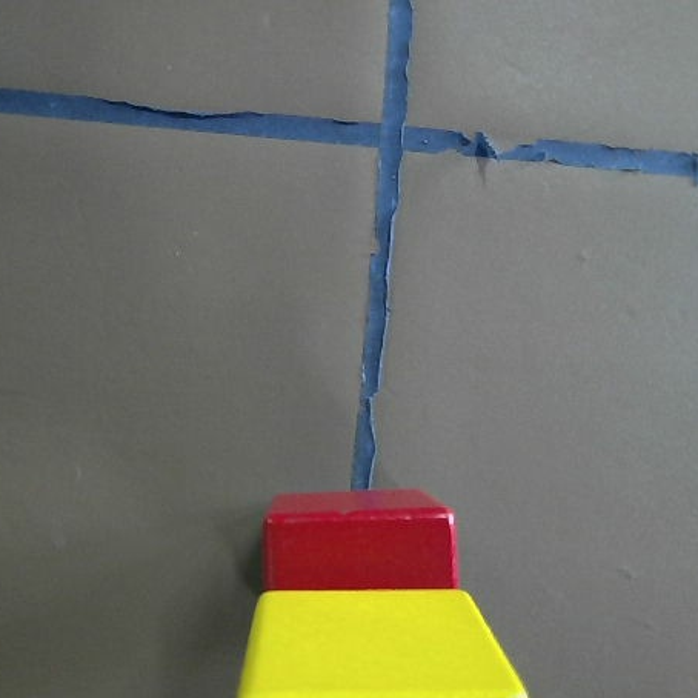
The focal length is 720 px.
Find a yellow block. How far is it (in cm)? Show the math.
Pixel: (368, 661)
Edges: (245, 664), (509, 664)
Span in pixels = 509 − 245 = 264 px
Real span ≈ 5.3 cm
Depth = focal length × real span ÷ span in pixels = 720 × 5.3 ÷ 264 = 14.5 cm
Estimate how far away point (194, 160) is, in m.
0.28
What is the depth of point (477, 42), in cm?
28.9
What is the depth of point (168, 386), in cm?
27.9
